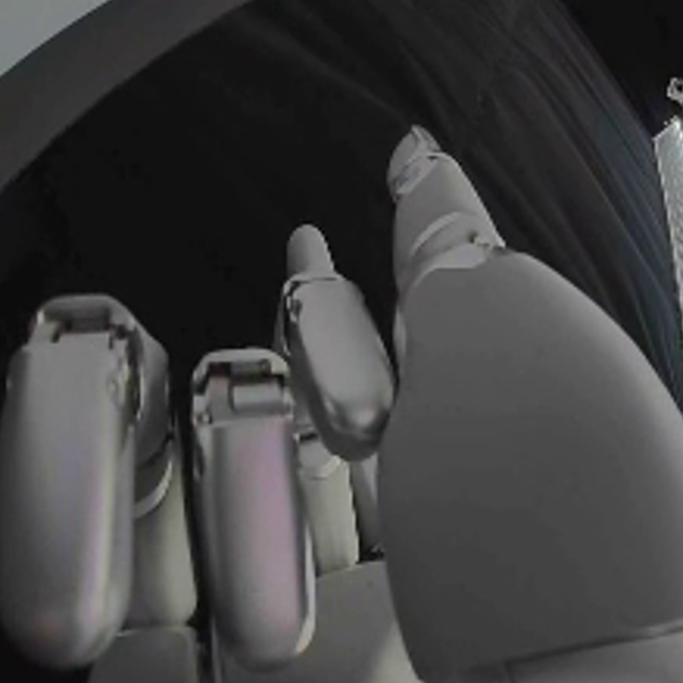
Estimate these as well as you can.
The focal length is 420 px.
**Question:** In this photo, does pixel (341, 219) lie less than 39 centimetres from the point the shot was taken from? Return JSON.
**Answer:** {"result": false}

**Question:** How far back from the lens is pixel (506, 138) (cm)? Return JSON.
**Answer:** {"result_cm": 96.4}

**Question:** camera to pixel (656, 101) distance pls
(Unit: cm) Return JSON.
**Answer:** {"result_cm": 217.8}

